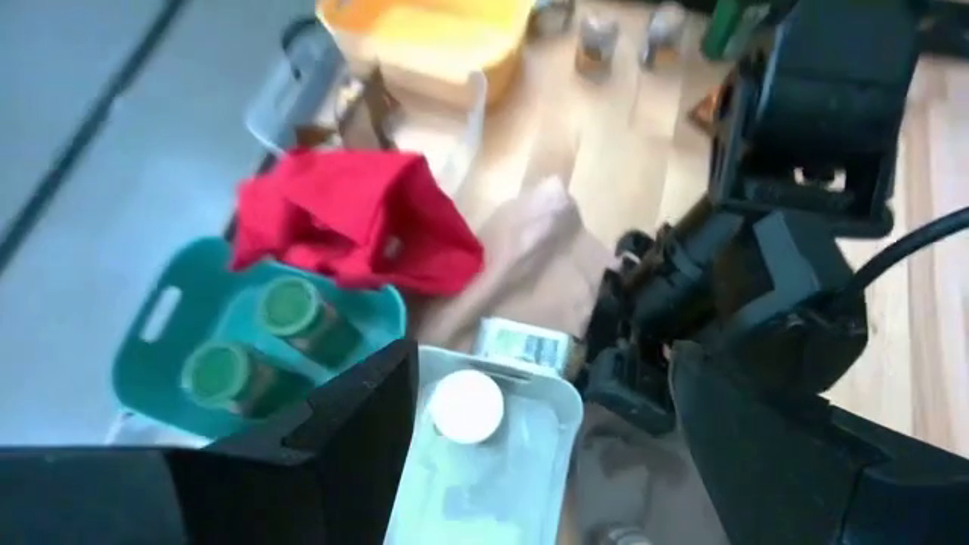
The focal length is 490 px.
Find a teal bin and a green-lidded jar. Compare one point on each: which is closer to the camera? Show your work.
Teal bin: pixel (200, 309), depth ≈ 42.8 cm
Green-lidded jar: pixel (300, 318), depth ≈ 34.0 cm
Comparison: 34.0 < 42.8
Answer: green-lidded jar
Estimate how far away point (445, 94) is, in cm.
51.0
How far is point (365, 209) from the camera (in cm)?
39.1
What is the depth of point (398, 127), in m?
0.528
